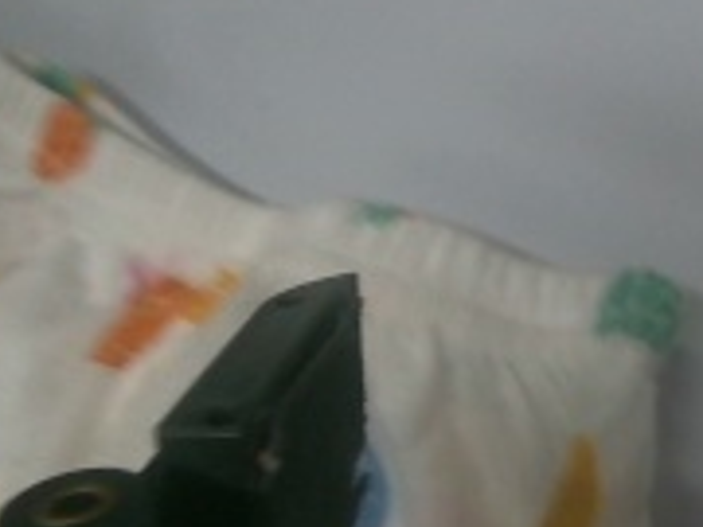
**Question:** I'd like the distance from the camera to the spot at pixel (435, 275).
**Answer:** 14 centimeters

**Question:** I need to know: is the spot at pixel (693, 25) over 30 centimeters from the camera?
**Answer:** nope

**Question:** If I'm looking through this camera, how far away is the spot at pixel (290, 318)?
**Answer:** 9 centimeters

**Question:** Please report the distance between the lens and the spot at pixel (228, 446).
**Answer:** 7 centimeters

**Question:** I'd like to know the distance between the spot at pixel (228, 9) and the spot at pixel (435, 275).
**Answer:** 12 centimeters

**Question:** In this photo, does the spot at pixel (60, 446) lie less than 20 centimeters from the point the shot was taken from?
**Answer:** yep

